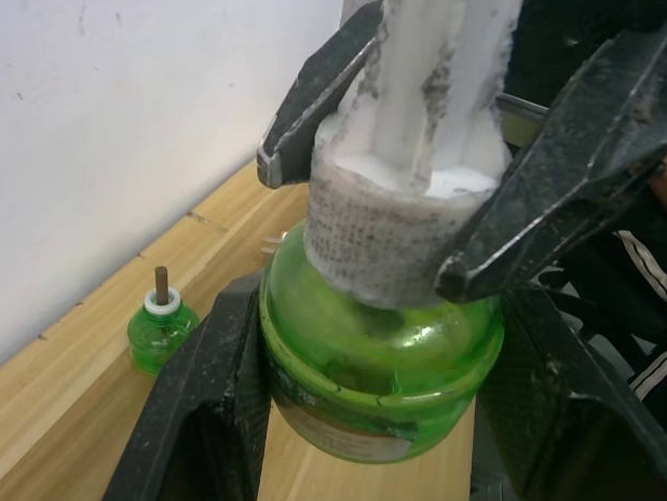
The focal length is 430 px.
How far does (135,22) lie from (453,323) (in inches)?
13.95

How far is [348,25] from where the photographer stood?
0.076 meters

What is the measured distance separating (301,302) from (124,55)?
0.335 m

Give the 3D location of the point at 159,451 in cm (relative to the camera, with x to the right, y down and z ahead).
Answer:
(-2.3, 2.6, 5.5)

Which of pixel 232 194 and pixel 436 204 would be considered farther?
pixel 232 194

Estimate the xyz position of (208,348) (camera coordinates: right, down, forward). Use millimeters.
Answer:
(-19, 15, 65)

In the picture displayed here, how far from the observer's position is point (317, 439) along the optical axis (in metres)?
0.071

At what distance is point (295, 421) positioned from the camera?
0.237ft

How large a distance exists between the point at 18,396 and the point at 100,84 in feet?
0.706

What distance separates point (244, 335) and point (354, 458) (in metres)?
0.028

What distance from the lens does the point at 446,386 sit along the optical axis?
2.45 inches

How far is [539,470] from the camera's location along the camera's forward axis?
0.062 meters

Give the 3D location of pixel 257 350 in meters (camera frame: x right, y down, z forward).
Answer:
(-0.012, 0.016, 0.070)

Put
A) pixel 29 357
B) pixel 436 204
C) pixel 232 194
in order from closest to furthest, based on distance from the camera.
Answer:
1. pixel 436 204
2. pixel 29 357
3. pixel 232 194

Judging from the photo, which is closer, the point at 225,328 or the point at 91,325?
the point at 225,328

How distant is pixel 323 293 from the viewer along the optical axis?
0.204 feet

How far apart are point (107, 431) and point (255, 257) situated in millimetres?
171

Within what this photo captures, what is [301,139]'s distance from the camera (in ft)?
0.209

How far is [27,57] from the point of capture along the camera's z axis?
249mm

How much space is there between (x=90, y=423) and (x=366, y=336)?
235 millimetres

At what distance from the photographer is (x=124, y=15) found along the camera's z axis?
30.6 cm

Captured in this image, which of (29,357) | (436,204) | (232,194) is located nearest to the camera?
(436,204)
